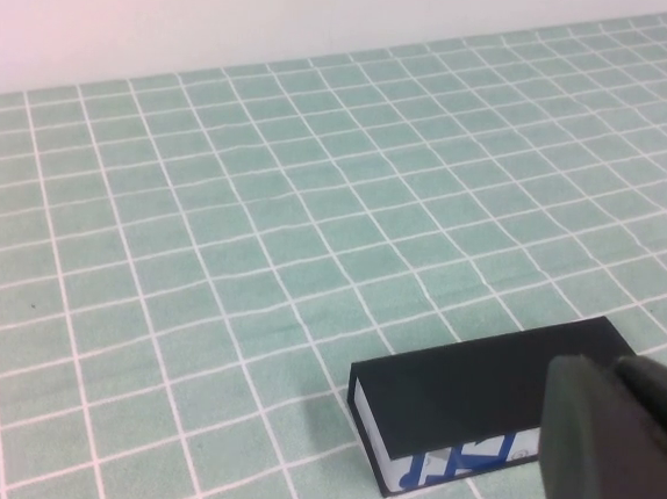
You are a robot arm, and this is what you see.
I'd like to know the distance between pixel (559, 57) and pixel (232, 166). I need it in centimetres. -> 42.8 cm
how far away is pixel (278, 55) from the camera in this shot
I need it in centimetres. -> 76.7 cm
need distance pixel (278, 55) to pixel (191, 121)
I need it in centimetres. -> 15.1 cm
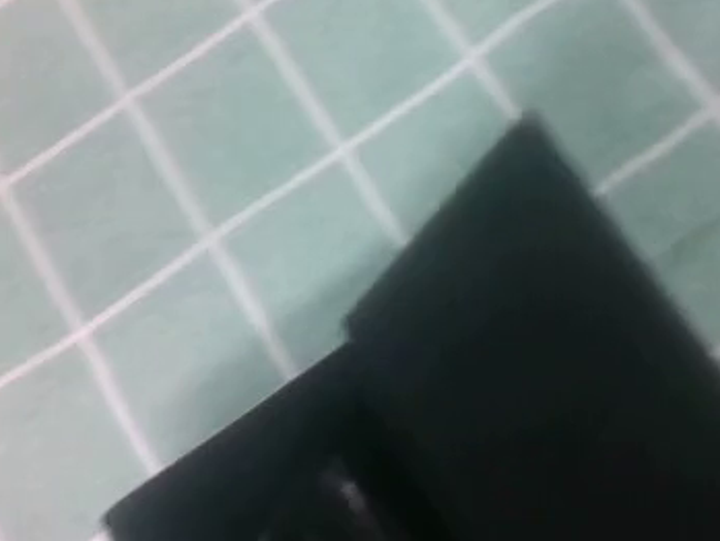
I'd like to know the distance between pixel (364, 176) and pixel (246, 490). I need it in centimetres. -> 10.5 cm
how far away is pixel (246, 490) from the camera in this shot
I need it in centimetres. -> 28.8 cm
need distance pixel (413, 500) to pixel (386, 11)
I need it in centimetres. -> 15.6 cm
